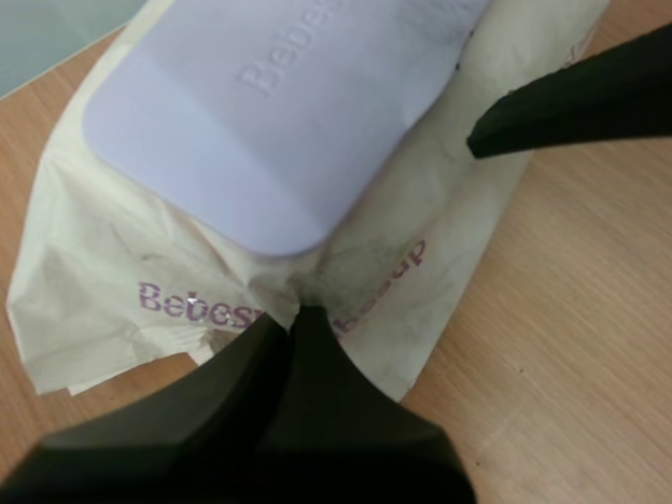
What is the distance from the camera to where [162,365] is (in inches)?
5.96

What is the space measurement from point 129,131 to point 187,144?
15 millimetres

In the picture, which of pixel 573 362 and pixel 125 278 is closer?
pixel 125 278

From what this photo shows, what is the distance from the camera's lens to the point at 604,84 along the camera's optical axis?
0.066 meters

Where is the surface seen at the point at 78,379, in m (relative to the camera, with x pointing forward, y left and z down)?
(0.131, 0.081, 0.040)

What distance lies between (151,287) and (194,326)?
0.056 feet

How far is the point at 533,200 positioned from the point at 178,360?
0.149 metres

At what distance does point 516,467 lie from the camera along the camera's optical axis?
0.440ft

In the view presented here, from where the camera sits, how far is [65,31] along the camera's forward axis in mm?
206

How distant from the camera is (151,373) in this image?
5.90 inches

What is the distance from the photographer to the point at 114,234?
11.2 cm

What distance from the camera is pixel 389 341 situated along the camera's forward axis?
14.3cm

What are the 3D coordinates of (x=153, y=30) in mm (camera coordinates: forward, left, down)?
(103, 45, -55)

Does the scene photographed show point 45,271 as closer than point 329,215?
No

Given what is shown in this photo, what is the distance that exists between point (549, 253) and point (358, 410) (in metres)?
0.123

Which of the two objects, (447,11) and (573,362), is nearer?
(447,11)

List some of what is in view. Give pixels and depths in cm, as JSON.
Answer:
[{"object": "lid", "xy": [281, 112], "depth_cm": 10.0}]

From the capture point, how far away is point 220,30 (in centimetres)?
9.7
